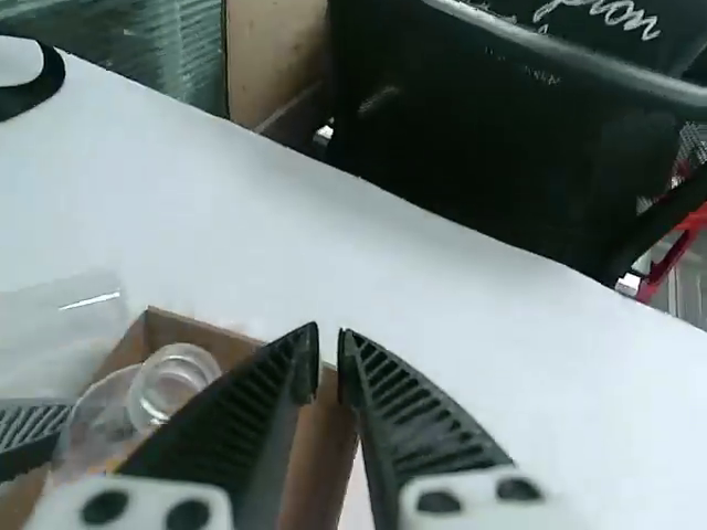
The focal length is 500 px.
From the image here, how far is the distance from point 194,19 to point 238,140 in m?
0.53

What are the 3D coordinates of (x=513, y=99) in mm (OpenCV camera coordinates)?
(154, -172, 518)

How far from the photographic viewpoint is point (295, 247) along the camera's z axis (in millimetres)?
462

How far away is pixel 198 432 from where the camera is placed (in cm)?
9.4

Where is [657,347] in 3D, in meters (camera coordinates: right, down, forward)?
(0.256, 0.072, 0.437)

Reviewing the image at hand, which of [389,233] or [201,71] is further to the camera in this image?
[201,71]

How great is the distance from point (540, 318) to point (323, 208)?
9.20 inches

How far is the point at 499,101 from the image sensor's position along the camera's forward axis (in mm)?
528

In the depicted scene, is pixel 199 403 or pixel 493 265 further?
pixel 493 265

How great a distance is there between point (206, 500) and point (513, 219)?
1.995 feet

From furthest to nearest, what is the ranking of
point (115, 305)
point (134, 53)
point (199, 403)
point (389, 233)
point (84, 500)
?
point (134, 53) → point (389, 233) → point (115, 305) → point (199, 403) → point (84, 500)

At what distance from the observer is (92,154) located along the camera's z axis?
514 millimetres

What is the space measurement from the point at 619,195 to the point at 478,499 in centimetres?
54.5

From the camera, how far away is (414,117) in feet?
1.99

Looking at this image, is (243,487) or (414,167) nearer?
(243,487)

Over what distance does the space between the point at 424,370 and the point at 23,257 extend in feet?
1.11

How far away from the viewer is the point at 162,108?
0.59 m

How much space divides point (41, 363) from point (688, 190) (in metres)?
0.58

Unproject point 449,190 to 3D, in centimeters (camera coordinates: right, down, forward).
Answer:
(11.0, -9.8, 65.2)

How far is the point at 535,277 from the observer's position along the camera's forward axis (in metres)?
0.48

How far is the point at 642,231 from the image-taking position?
560 millimetres

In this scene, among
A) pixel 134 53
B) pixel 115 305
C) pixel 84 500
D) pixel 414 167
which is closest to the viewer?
pixel 84 500

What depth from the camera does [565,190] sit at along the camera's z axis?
569mm
